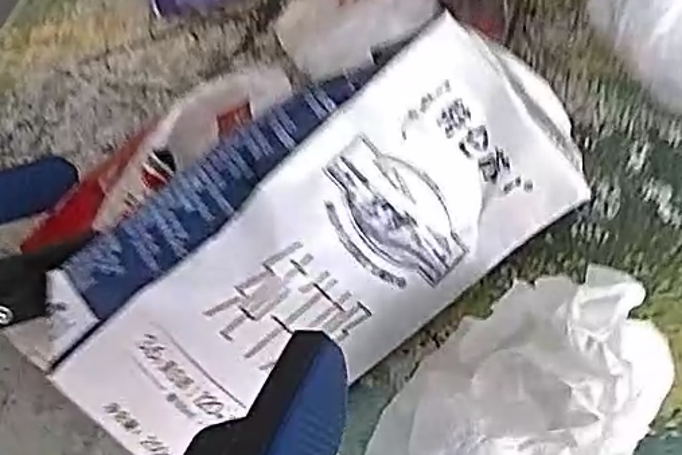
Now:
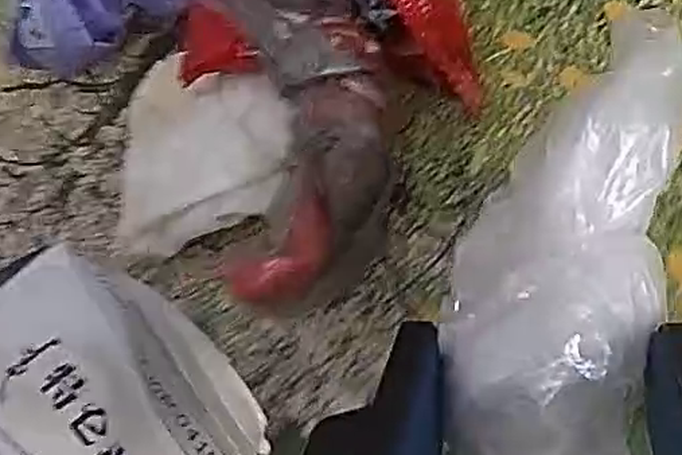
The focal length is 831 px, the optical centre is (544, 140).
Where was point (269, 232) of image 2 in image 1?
hidden
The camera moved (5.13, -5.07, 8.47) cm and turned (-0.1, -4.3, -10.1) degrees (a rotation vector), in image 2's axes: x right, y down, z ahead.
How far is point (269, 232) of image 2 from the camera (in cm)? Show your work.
In image 1: hidden, so can't triangulate
Estimated depth: about 17.0 cm
